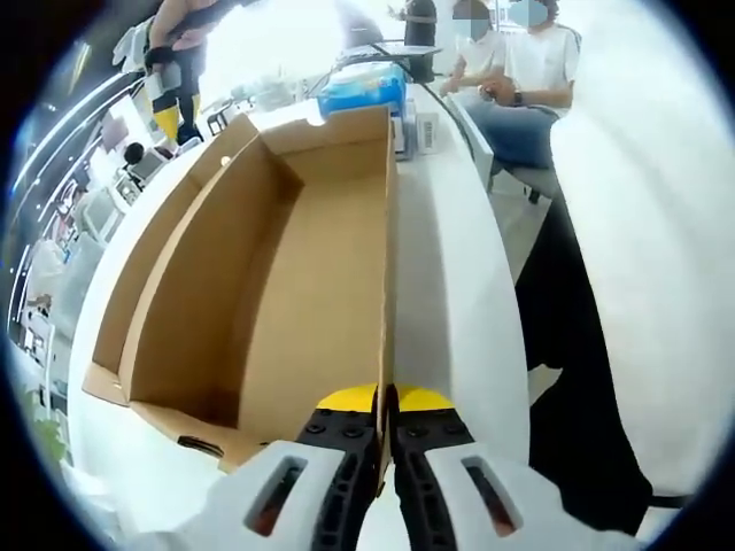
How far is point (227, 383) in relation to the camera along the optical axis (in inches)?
6.37

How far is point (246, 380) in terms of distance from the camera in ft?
0.534

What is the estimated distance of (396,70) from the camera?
0.215m

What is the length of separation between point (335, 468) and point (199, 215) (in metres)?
0.196

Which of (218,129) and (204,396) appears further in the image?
(218,129)

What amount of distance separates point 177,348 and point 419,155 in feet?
1.119

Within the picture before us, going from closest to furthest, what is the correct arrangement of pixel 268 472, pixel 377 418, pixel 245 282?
1. pixel 268 472
2. pixel 377 418
3. pixel 245 282

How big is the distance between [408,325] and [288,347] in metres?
0.094

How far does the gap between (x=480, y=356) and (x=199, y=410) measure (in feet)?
0.743

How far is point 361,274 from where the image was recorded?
0.661ft

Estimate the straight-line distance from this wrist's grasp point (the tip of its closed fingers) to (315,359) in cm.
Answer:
6.2

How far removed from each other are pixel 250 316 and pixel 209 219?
3.66 inches

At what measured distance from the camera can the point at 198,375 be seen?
14.4 cm

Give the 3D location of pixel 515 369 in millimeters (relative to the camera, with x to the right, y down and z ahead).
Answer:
(98, 65, 149)

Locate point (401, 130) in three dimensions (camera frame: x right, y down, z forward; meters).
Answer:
(0.026, -0.184, 0.259)

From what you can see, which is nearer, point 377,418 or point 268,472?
point 268,472

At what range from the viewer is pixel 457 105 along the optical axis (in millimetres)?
464

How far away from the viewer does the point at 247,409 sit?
0.492 feet

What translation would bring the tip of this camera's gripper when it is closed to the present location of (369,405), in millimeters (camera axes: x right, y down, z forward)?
(-2, -3, -42)

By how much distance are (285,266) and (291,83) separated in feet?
7.506

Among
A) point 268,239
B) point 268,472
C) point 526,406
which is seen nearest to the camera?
point 268,472

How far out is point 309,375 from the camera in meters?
0.161

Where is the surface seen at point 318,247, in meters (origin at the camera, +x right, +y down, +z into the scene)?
(-0.058, -0.030, 0.224)

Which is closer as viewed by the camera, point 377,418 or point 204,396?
point 377,418

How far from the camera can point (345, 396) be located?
0.089 m

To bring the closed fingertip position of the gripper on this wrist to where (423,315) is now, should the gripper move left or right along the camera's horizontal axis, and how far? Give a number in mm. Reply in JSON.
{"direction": "right", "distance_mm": 35}

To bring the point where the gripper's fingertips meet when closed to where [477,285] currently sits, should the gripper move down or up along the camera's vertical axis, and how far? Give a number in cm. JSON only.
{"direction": "up", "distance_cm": 4.5}
